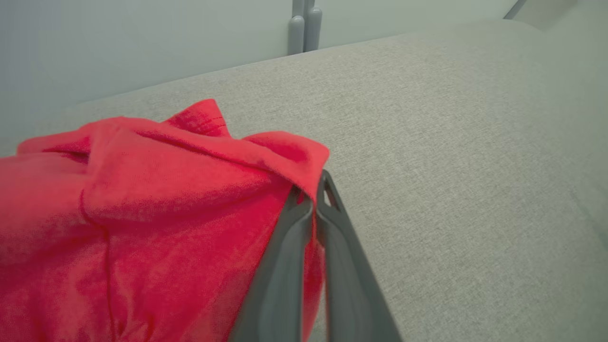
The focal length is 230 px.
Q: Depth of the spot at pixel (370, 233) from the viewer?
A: ~19.4 cm
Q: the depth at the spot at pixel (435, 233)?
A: ~19.9 cm
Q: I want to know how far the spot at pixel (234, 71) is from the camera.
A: ~27.6 cm
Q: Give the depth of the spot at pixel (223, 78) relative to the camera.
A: ~26.7 cm
